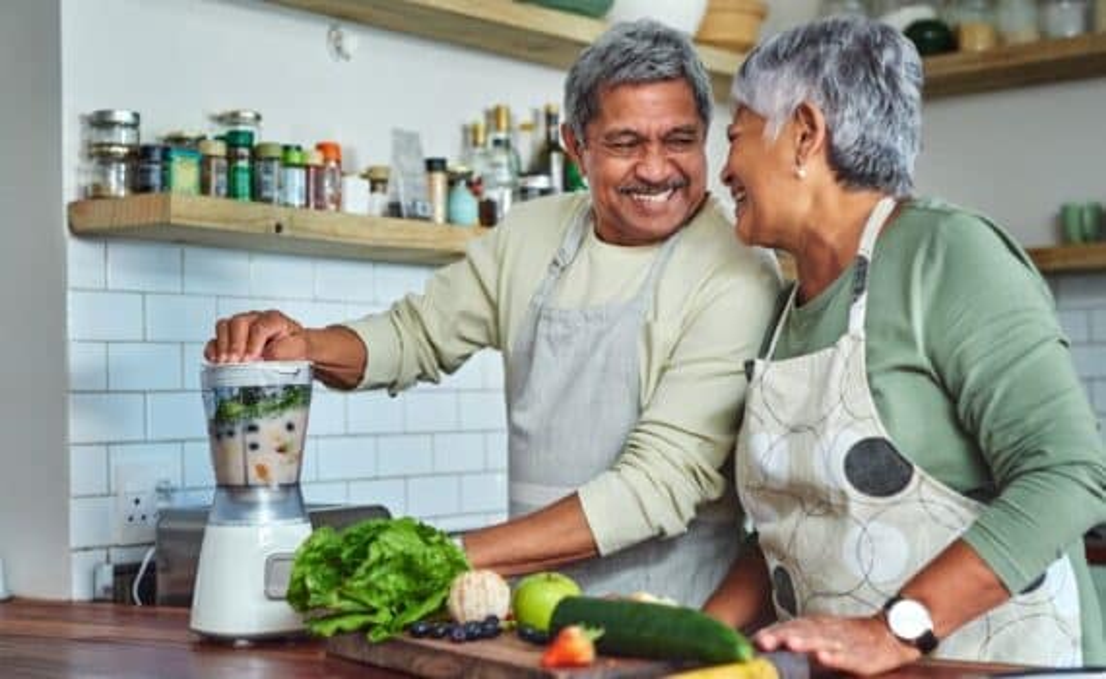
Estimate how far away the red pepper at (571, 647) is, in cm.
178.5
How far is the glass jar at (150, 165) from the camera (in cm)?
322.7
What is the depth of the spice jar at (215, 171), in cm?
331.1
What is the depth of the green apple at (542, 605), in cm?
199.3
